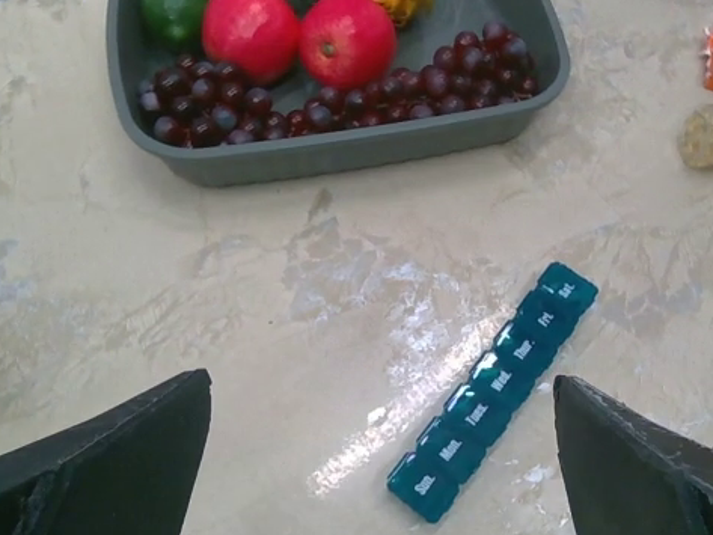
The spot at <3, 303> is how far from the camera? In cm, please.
around 43.8 cm
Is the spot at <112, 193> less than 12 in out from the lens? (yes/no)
no
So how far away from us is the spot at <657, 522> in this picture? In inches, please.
around 3.2 in
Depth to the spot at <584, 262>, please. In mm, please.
around 443 mm
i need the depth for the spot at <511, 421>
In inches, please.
around 15.3 in
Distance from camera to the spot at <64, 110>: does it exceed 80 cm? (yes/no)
no
